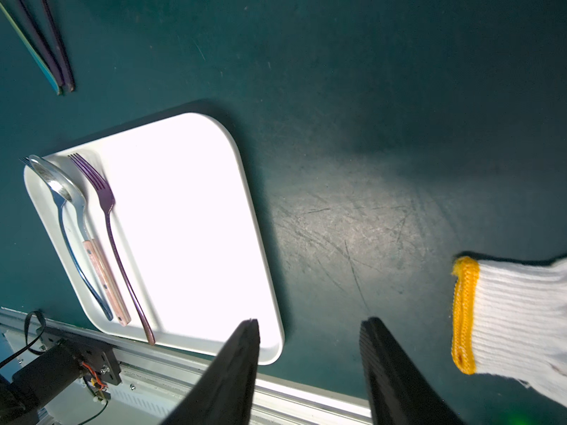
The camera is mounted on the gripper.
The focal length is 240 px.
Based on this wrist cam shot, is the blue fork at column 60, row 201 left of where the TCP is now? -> Yes.
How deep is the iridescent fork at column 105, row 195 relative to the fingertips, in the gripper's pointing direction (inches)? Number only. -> 6.4
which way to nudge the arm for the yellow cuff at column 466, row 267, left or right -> right
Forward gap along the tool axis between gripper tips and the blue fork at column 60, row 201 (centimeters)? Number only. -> 19.3
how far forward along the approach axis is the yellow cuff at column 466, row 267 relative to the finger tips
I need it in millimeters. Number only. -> 55
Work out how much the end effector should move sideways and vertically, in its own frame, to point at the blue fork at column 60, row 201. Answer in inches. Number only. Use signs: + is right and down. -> (-11.7, 1.3)
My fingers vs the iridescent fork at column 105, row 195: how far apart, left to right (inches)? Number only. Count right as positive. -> -8.4
